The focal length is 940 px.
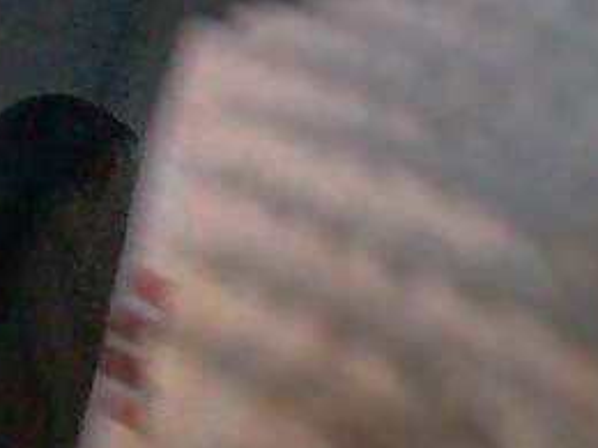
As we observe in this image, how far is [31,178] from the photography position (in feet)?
0.273

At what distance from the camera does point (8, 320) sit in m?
0.072

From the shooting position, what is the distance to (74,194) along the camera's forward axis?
86 mm

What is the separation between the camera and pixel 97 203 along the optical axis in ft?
0.302

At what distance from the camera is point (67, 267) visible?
0.274ft

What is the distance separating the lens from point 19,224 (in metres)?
0.077
